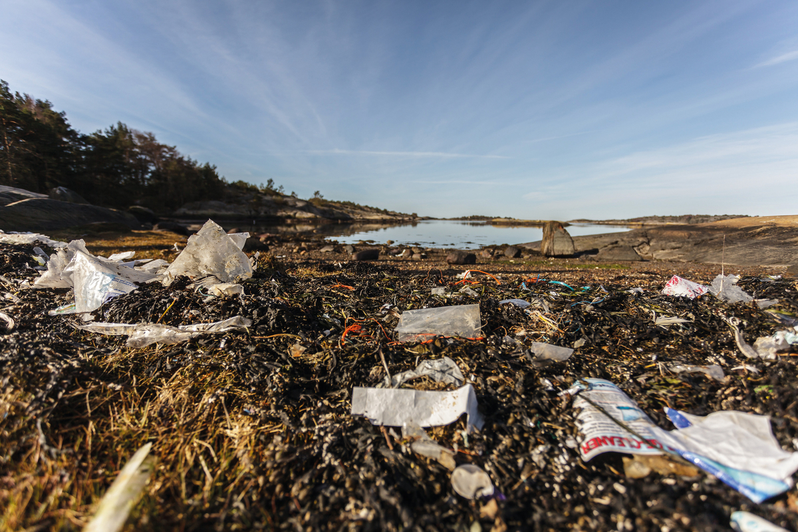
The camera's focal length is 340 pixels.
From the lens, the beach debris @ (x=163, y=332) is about 0.51 metres away.
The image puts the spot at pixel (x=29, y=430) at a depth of 0.46 metres.
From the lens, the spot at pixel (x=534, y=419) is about 0.47 metres away.
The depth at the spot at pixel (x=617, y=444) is 0.46 metres.
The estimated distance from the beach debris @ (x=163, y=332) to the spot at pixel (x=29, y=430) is 0.19 metres.
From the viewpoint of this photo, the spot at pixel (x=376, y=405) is 0.48 metres away.
